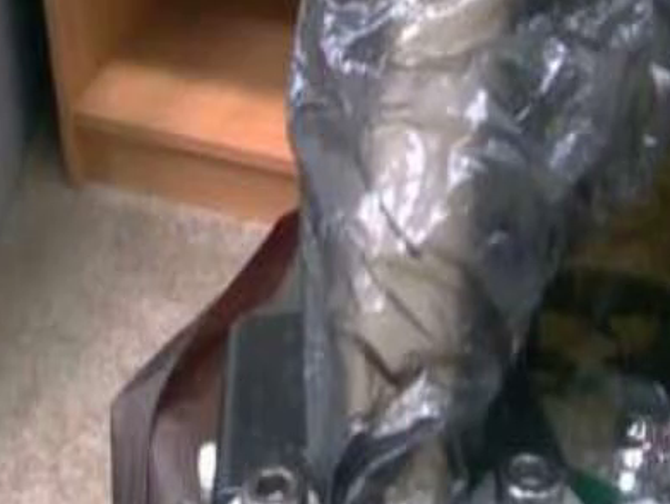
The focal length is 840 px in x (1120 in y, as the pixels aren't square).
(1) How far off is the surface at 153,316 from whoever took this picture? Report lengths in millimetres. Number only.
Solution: 700
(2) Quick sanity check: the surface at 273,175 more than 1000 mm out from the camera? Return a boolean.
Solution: false
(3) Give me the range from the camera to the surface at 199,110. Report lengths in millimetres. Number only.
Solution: 814
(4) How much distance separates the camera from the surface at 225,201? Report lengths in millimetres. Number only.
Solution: 806
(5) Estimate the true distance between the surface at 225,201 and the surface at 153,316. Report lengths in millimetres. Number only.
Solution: 140
